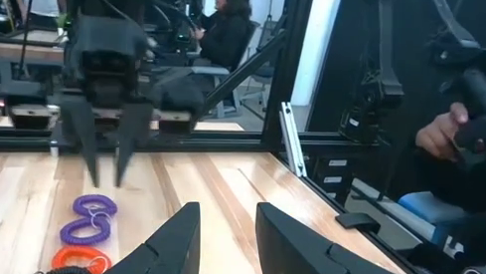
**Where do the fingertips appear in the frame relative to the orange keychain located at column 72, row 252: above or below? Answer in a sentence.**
In the frame, the fingertips are above the orange keychain located at column 72, row 252.

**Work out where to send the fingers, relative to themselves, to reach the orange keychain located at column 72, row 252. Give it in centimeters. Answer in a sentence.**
Relative to the jaws and in their own frame, the orange keychain located at column 72, row 252 is 14.7 centimetres to the left, 14.9 centimetres down and 18.8 centimetres forward.

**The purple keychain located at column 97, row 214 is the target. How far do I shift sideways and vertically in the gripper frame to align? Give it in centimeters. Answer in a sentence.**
The alignment correction needed for the purple keychain located at column 97, row 214 in the gripper frame is 14.1 centimetres to the left and 14.4 centimetres down.

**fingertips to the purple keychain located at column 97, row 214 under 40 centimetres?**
Yes.

